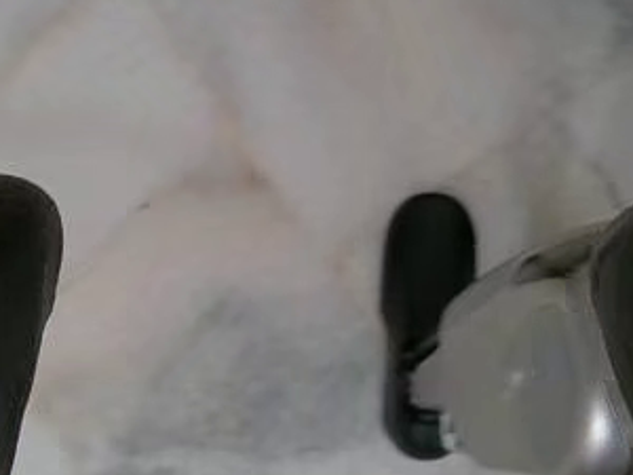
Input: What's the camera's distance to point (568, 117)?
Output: 25 inches.
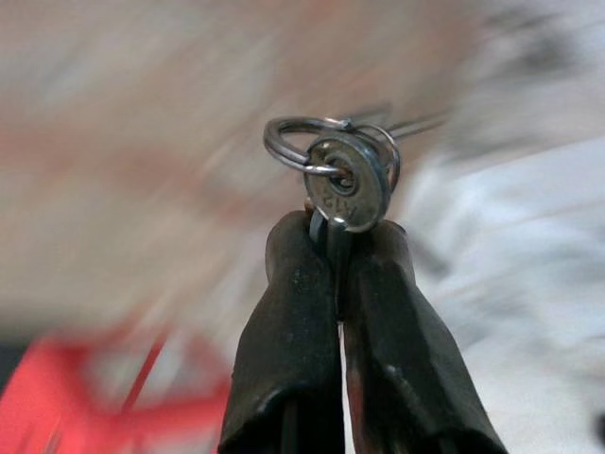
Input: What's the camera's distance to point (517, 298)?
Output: 28 inches.
